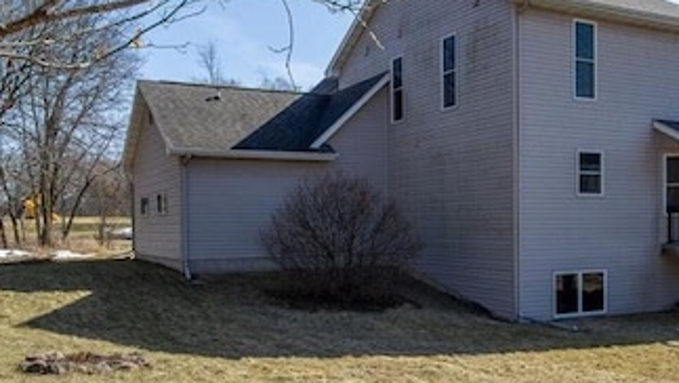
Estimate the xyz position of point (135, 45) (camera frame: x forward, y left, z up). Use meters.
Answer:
(3.20, 0.82, 0.59)

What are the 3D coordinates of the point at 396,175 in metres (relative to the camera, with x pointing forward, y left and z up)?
(17.71, -1.35, 0.36)

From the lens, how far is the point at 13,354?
9063mm

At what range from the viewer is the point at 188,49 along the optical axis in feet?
12.0

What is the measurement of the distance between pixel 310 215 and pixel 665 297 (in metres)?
7.68

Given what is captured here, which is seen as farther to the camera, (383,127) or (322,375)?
(383,127)

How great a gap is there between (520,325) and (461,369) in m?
4.54

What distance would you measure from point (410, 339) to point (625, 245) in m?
6.02

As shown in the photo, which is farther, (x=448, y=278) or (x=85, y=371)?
(x=448, y=278)

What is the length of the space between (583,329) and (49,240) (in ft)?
74.8

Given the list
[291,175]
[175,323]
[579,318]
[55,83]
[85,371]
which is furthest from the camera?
[55,83]

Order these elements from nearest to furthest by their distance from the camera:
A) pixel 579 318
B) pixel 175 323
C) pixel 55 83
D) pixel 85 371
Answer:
pixel 85 371
pixel 175 323
pixel 579 318
pixel 55 83

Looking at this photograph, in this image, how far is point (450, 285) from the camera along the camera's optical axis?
621 inches

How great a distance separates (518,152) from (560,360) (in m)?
4.75

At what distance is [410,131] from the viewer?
675 inches

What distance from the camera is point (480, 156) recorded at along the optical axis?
14782 millimetres

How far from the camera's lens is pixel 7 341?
9.87 metres

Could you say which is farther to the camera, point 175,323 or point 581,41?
point 581,41

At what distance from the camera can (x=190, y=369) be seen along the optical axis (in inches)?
341

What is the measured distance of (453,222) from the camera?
15.7 metres

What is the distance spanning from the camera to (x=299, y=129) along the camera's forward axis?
18046mm

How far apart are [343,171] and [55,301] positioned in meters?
6.94

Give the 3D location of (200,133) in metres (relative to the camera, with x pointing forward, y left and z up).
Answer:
(16.67, 2.93, 1.22)
